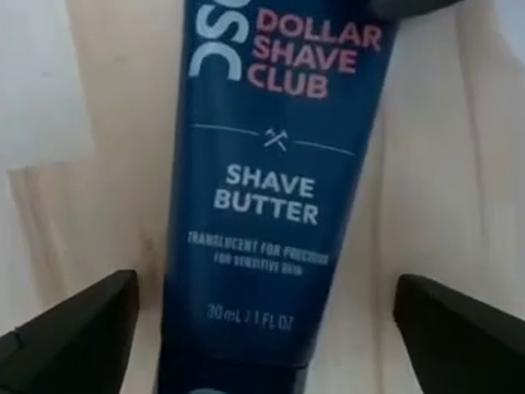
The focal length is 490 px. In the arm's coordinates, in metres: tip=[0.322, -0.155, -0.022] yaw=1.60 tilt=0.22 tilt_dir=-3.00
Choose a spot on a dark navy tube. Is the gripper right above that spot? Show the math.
Dark navy tube: pixel (285, 48)
Spot straight below the gripper: (272, 292)
Error right in the picture ≈ -0.001 m
Error up in the picture ≈ 0.047 m
Picture right, in the arm's axes = (cos(yaw), sin(yaw)) = (cos(1.60), sin(1.60)) = (-0.029, 1.000)
Picture up, in the arm's axes = (-sin(yaw), cos(yaw)) = (-1.000, -0.029)
Move = error right × picture right + error up × picture up = -0.001 × (-0.029, 1.000) + 0.047 × (-1.000, -0.029) = (-0.047, -0.002) m
Target = tip + move = (0.322, -0.155) + (-0.047, -0.002) = (0.275, -0.157) m
Distance to move = √((-0.047)² + (-0.002)²) = 0.047 m
Lined up (within 0.02 m)? 0.047 ≥ 0.02, so no
